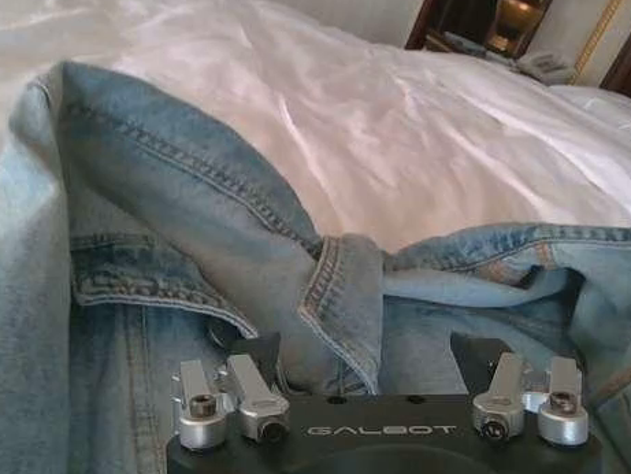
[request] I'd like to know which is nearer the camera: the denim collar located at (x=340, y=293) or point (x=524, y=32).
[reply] The denim collar located at (x=340, y=293) is closer.
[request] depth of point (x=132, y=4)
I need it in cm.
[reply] The camera is 94.7 cm from point (x=132, y=4).
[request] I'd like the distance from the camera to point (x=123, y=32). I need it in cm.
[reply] 79.7 cm from the camera.
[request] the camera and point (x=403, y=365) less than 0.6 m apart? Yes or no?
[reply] Yes.
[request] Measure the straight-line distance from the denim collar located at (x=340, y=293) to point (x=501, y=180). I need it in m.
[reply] ~0.599 m
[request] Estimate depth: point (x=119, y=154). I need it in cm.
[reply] Roughly 28.0 cm from the viewpoint.
